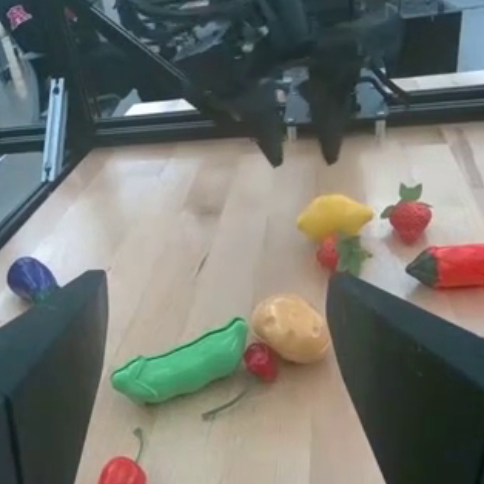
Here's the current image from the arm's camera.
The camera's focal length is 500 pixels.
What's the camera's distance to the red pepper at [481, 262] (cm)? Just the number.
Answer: 35.2
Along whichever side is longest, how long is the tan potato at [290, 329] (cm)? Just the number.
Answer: 5.3
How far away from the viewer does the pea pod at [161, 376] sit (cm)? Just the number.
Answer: 31.3
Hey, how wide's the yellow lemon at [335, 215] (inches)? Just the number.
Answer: 1.3
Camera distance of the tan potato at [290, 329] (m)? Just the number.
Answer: 0.317
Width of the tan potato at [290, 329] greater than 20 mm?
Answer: Yes.
